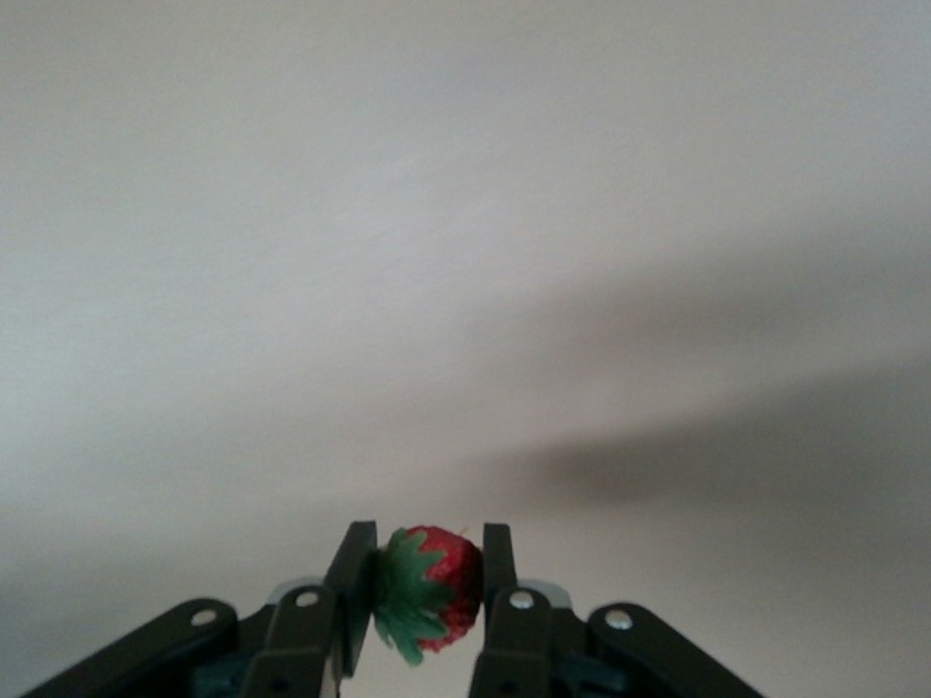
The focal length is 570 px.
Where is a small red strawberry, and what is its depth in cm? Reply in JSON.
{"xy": [428, 578], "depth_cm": 14.5}
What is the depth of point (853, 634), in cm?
23.6
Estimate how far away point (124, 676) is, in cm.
9.4
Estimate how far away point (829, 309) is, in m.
0.216
